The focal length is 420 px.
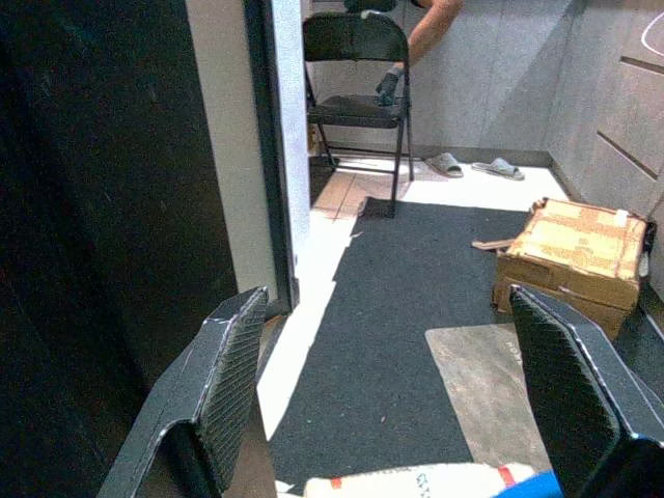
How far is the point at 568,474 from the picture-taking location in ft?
0.256

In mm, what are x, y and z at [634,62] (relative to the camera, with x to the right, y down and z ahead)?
(902, -564, 1277)

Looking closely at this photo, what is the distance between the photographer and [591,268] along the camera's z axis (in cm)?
97.8

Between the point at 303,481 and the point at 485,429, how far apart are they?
1.207 ft

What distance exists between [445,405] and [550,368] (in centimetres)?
87.8

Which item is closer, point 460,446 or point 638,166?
point 460,446

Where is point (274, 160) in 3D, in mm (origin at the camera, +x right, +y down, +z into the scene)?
(-139, -201, 958)

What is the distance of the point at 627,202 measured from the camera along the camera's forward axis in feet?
4.135

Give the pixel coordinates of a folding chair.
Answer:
(356, 38)

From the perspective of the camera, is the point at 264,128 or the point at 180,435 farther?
the point at 264,128

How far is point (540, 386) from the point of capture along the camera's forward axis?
9.2 cm

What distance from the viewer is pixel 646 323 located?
1105 millimetres

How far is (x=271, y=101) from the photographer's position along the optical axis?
35.67 inches

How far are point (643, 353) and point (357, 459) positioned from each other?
0.746m

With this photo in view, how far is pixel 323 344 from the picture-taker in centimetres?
104.6

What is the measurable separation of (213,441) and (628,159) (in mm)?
1533

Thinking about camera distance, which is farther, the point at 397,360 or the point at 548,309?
the point at 397,360

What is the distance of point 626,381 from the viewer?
0.233 feet
